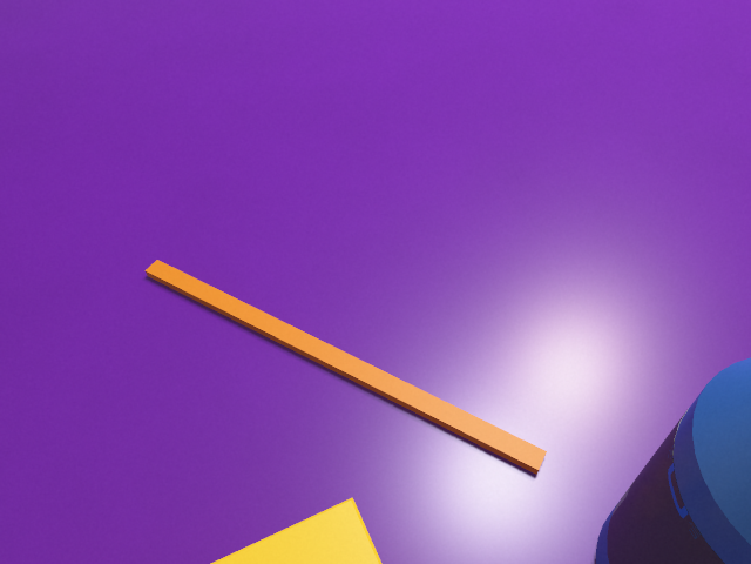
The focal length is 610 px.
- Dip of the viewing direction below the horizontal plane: 50 degrees
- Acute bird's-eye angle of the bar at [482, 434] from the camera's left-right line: 31 degrees
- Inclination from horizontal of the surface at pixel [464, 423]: 1 degree
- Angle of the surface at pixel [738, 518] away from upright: 34 degrees
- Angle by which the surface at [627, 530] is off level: 90 degrees
